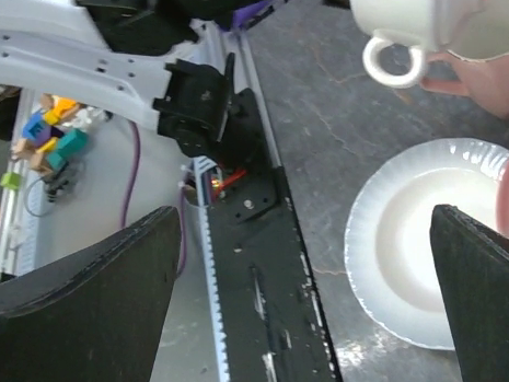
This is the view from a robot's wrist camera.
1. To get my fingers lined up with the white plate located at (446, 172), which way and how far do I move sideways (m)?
0.126 metres right, more or less.
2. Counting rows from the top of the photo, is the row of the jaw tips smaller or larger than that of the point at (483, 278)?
The row number is smaller for the jaw tips.
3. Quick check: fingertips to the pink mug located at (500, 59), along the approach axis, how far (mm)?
Roughly 206 millimetres ahead of the tips.
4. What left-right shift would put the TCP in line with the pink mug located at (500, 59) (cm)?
Approximately 14.7 centimetres right.
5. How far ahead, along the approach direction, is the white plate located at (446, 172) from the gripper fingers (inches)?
7.2 inches from the fingertips.
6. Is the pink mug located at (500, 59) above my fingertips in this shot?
Yes.
